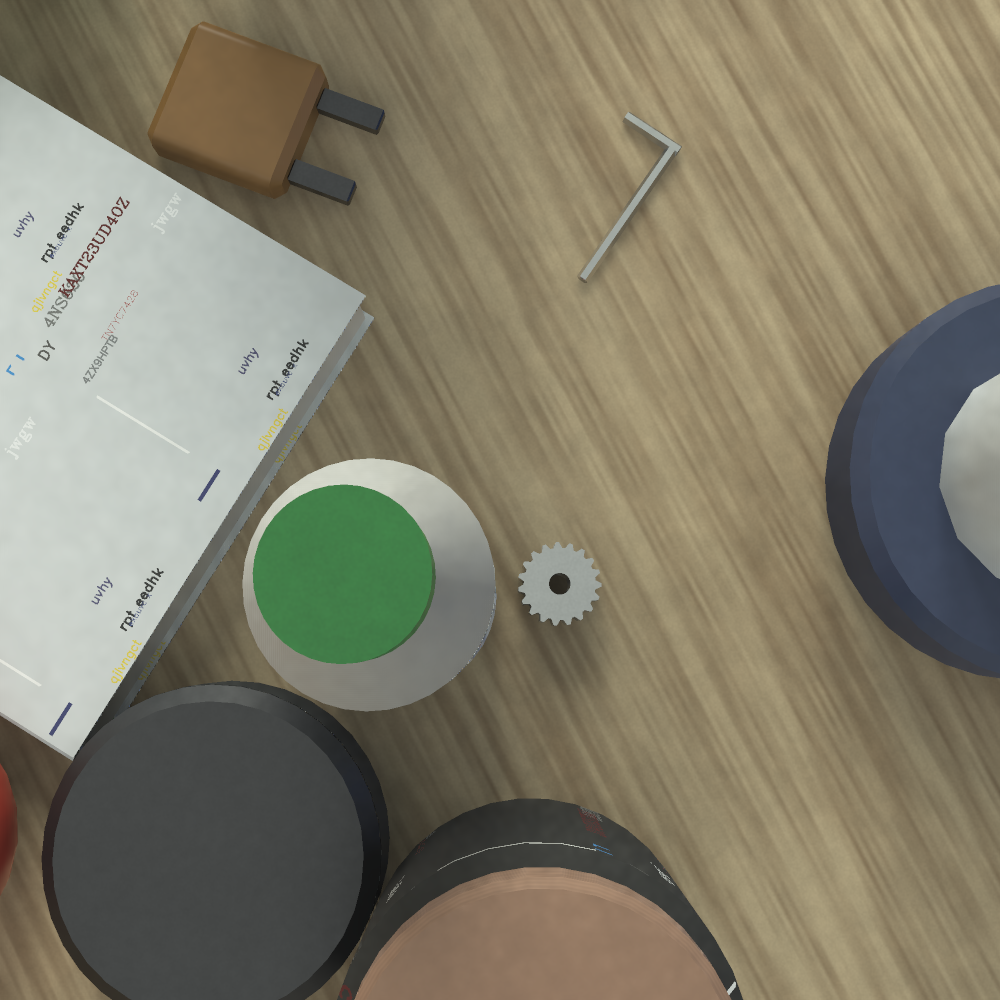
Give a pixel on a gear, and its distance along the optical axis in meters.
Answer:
(572, 574), 0.367 meters

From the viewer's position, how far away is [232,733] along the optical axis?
344mm

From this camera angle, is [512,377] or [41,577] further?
[512,377]

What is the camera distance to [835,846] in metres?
0.375

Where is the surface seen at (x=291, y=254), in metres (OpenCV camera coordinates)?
(-0.055, -0.065, 0.364)

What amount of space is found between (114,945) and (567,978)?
13.0cm

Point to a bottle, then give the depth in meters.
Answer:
(369, 585), 0.230 meters

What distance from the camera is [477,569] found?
0.881ft

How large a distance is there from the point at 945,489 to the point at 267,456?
17.7cm

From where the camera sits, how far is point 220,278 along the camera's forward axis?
36.4cm

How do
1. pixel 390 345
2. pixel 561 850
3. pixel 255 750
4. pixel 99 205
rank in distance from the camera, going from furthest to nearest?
1. pixel 390 345
2. pixel 99 205
3. pixel 255 750
4. pixel 561 850

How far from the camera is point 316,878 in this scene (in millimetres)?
340

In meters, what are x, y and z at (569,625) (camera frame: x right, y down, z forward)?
(0.019, 0.035, 0.381)

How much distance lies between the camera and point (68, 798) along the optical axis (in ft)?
1.122

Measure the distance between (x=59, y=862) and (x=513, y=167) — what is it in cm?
22.3

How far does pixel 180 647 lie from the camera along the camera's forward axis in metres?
0.381

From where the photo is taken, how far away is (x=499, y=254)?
39.1cm

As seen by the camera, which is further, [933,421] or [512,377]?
[512,377]

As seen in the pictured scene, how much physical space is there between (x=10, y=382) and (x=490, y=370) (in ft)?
0.422
